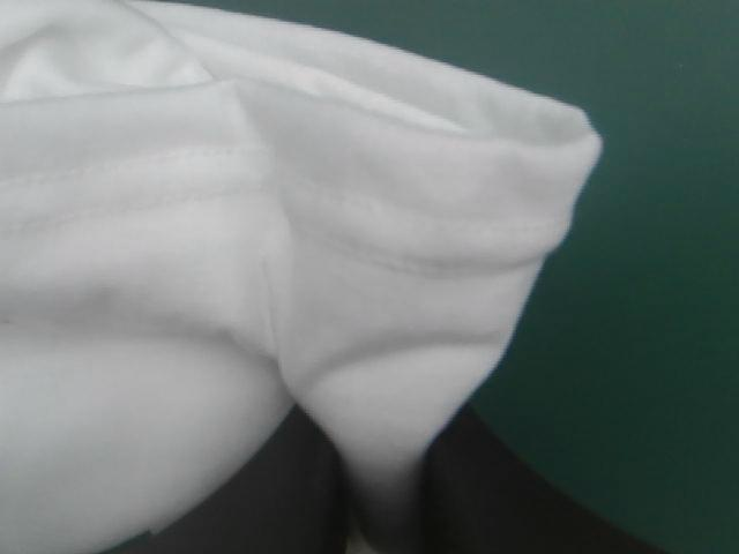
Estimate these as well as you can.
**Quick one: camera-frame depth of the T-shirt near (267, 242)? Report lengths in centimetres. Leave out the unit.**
10.8

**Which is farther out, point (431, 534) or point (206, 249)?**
point (206, 249)

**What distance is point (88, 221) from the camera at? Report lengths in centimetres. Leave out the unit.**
10.4

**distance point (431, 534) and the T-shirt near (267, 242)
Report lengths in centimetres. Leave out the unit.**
5.7

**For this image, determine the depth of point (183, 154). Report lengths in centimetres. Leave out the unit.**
10.7

